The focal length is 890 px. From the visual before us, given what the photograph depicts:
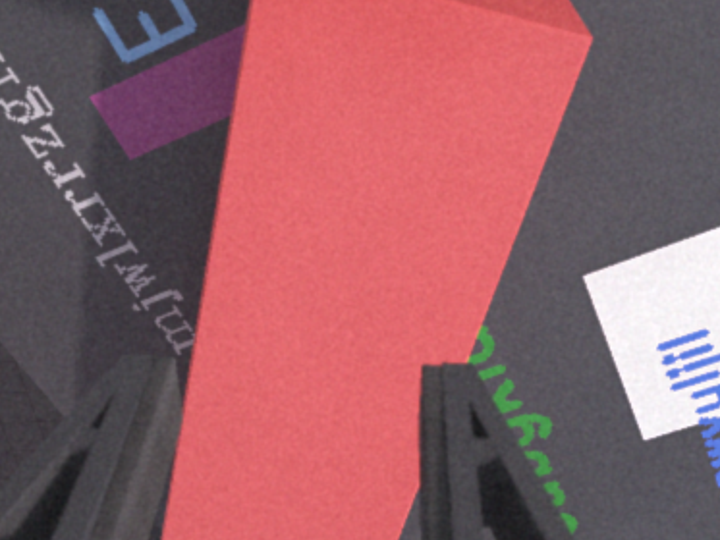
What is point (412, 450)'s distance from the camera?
193 millimetres

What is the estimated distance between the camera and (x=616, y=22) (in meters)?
0.17

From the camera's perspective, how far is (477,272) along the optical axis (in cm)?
16.9

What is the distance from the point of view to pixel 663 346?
0.21m

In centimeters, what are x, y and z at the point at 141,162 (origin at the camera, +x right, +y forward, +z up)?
(-4.6, 19.2, 2.2)

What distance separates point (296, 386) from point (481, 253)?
48 mm

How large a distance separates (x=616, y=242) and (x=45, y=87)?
12.6cm

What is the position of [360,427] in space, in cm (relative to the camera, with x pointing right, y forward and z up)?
(0.0, 19.0, -3.4)

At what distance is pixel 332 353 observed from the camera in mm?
180

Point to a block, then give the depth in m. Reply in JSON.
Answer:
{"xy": [350, 257], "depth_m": 0.168}

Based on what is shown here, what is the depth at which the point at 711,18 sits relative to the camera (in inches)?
6.82

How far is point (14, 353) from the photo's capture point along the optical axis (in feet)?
0.72

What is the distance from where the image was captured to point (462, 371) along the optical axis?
104 millimetres
